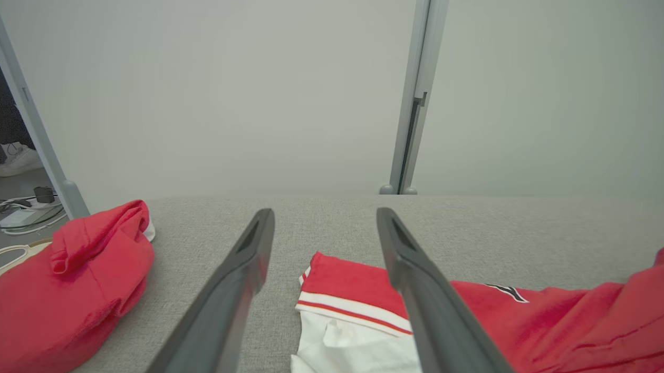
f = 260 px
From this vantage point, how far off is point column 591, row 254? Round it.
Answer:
30 centimetres
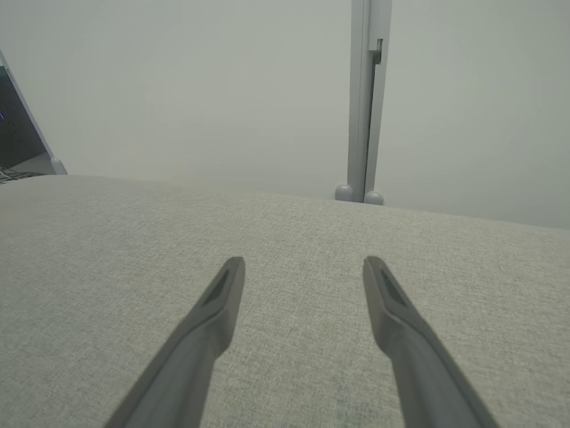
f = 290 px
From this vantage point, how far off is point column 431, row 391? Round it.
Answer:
6 centimetres
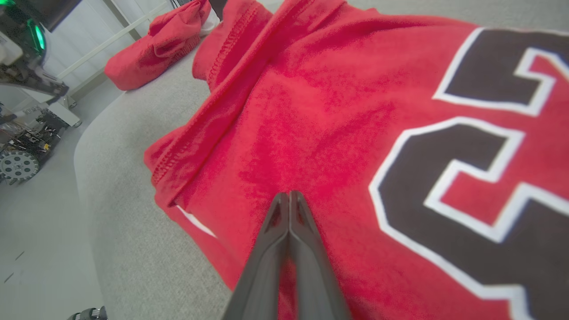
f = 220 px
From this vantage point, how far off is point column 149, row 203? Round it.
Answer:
19 centimetres
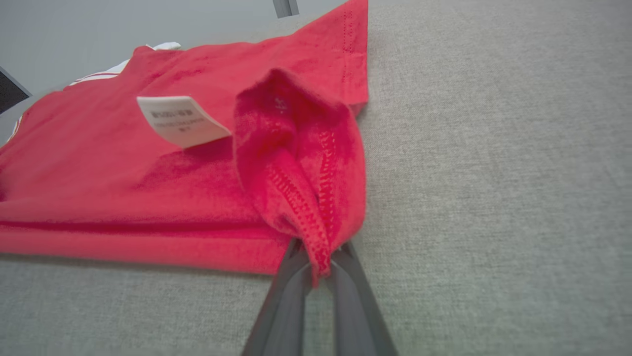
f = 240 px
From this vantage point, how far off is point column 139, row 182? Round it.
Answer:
15 centimetres
